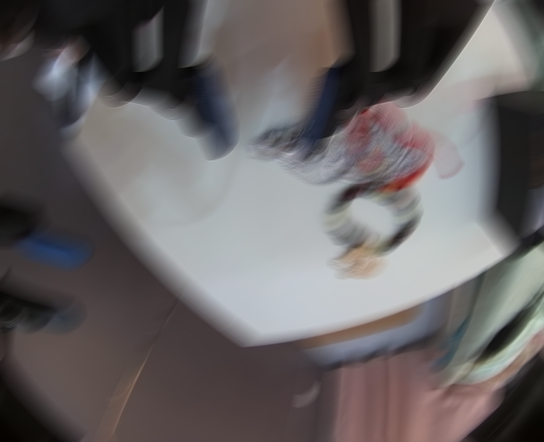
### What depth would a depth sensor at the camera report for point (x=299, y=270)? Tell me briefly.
Roughly 19 cm from the viewpoint.

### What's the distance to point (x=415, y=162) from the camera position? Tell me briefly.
Point (x=415, y=162) sits about 12 cm away.

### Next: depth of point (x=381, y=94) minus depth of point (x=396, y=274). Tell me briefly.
Depth difference is -11 cm.

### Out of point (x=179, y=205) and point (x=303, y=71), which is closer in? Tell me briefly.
It looks like point (x=303, y=71) is nearer.

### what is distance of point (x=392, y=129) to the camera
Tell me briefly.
Roughly 11 cm from the viewpoint.

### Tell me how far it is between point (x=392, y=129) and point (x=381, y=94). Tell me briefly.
It comes to 5 cm.

